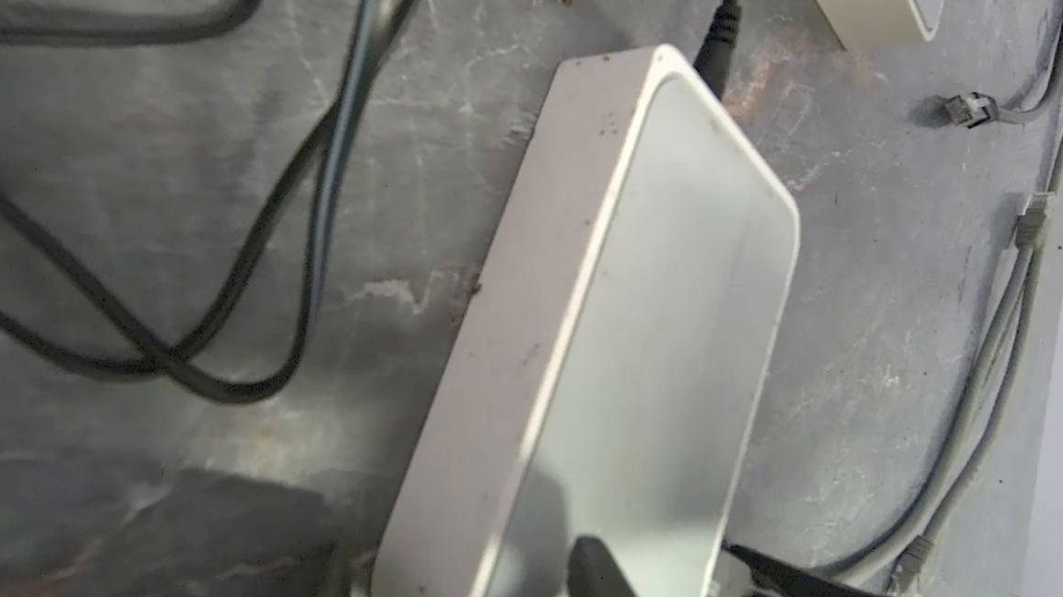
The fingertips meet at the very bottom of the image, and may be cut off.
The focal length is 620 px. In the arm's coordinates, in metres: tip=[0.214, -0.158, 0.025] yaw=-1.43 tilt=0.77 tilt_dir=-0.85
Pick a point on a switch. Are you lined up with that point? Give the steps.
Switch: pixel (620, 304)
Where the gripper would land if it went straight down: (439, 587)
Gap right in the image: about 0.031 m
Gap up in the image: about 0.038 m
Image right, in the arm's axes = (cos(yaw), sin(yaw)) = (cos(-1.43), sin(-1.43)) = (0.140, -0.990)
Image up, in the arm's axes = (-sin(yaw), cos(yaw)) = (0.990, 0.140)
Move = gap right * image right + gap up * image up = 0.031 * (0.140, -0.990) + 0.038 * (0.990, 0.140) = (0.042, -0.025) m
Goal = tip + move = (0.214, -0.158) + (0.042, -0.025) = (0.256, -0.183) m
Distance to move = sqrt(0.042^2 + (-0.025)^2) = 0.049 m
Lined up (within 0.02 m)? 0.049 >= 0.02, so no
